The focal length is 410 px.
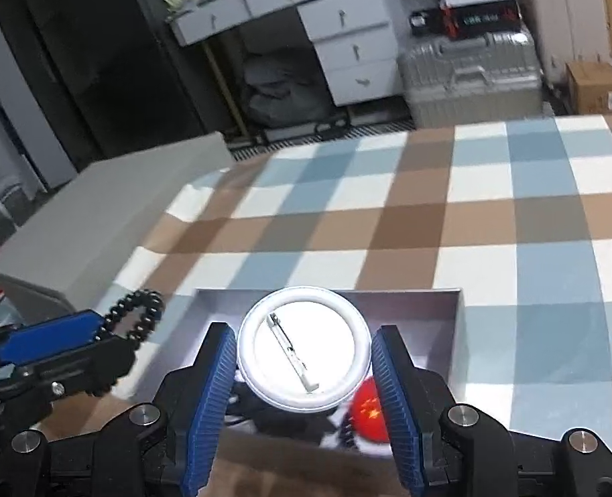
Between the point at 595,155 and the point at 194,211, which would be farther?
the point at 194,211

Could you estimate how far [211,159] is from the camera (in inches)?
24.19

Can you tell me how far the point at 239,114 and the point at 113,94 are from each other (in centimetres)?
75.7

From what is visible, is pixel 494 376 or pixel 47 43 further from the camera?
pixel 47 43

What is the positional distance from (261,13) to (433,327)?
1607mm

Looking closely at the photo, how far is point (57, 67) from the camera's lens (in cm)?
202.3

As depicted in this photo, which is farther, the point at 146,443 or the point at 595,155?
the point at 595,155

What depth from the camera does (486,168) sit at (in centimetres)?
39.0

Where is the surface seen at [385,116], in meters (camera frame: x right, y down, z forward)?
(0.336, -0.558, 1.664)

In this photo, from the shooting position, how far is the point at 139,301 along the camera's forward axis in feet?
0.633

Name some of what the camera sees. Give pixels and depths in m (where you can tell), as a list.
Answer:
- red badge [371,410]
- box [454,322]
- white round pin badge [306,358]: 0.126 m
- coil [147,309]: 0.183 m

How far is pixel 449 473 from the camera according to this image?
0.065 m

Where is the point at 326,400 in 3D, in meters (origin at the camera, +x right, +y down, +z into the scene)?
(0.006, 0.046, 0.120)

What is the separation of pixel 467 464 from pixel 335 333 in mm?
70

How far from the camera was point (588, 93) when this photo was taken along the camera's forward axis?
0.999 m

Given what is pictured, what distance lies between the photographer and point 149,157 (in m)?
0.679

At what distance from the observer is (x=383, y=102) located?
5.406ft

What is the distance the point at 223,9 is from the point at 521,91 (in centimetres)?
122.2
